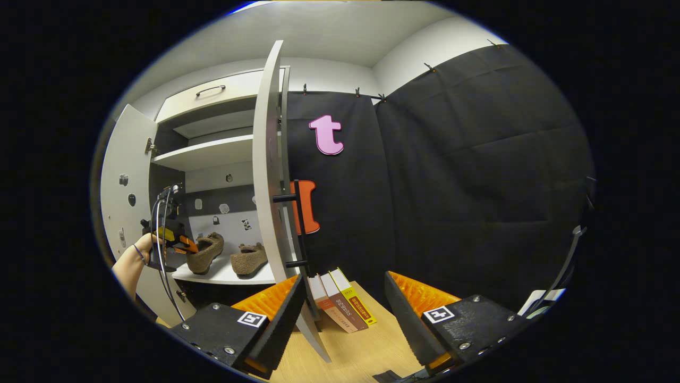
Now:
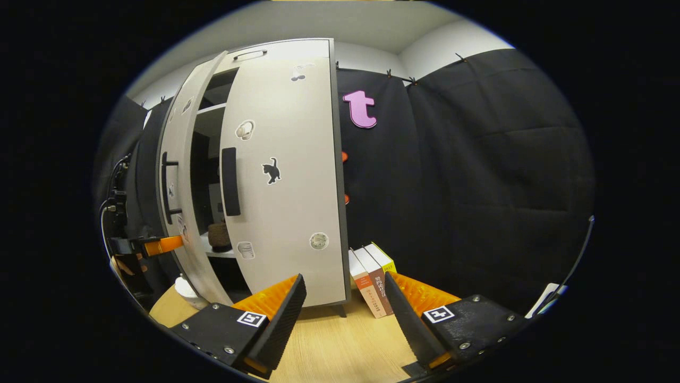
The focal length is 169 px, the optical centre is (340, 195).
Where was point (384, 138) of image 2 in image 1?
[351, 163]
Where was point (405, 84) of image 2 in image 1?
[373, 102]
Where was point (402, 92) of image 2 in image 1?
[370, 111]
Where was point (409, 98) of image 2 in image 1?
[377, 117]
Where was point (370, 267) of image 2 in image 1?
[330, 291]
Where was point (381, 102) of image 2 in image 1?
[348, 125]
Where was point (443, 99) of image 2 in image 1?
[410, 117]
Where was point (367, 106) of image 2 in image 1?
[334, 131]
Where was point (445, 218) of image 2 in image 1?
[416, 236]
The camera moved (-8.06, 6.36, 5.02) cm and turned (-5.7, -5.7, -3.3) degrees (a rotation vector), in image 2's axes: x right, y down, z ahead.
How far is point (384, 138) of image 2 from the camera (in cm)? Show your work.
In image 1: (351, 163)
Lens distortion: too large to triangulate
Depth ≈ 93.7 cm
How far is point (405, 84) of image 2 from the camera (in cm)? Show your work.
In image 1: (373, 102)
Lens distortion: too large to triangulate
Depth ≈ 102.7 cm
